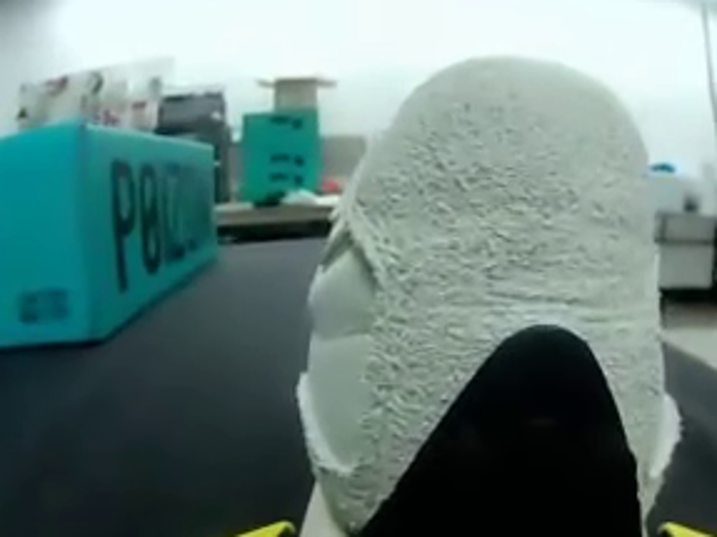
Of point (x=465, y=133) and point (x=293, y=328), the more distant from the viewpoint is point (x=293, y=328).
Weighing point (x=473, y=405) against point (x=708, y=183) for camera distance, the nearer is point (x=473, y=405).
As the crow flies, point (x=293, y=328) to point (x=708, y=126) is 390 cm.
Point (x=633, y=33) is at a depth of 306 cm.
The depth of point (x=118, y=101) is 303 cm.
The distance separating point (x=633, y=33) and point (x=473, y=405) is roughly 387 cm.
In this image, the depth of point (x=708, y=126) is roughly 313 cm.
